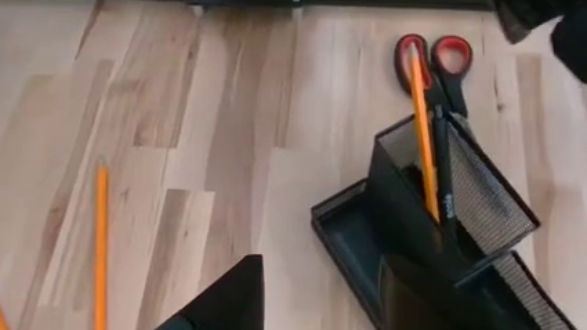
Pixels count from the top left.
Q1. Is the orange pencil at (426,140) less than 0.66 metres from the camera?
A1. Yes

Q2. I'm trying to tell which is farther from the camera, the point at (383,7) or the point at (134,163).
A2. The point at (383,7), it's more distant.

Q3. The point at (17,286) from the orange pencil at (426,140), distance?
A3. It's about 0.345 metres.

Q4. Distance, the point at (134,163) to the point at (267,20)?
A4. About 0.202 metres apart.

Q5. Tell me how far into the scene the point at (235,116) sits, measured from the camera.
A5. About 0.427 metres from the camera.

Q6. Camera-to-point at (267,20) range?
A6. Approximately 0.478 metres.

